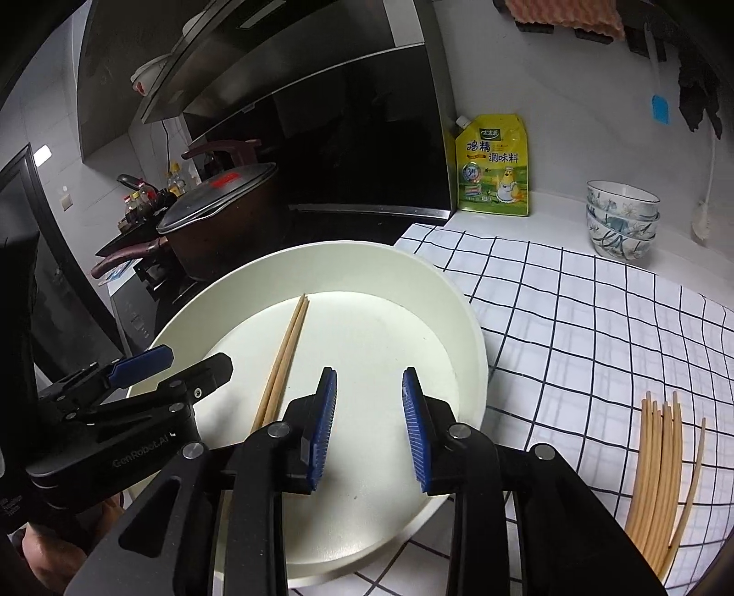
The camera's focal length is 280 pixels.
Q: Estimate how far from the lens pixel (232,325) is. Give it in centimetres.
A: 29.3 cm
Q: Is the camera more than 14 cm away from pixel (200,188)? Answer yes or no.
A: yes
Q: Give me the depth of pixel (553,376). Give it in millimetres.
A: 199 mm
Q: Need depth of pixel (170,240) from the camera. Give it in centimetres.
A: 29.3 cm
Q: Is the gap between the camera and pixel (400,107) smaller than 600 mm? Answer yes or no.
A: yes
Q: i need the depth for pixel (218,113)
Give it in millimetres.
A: 548 mm
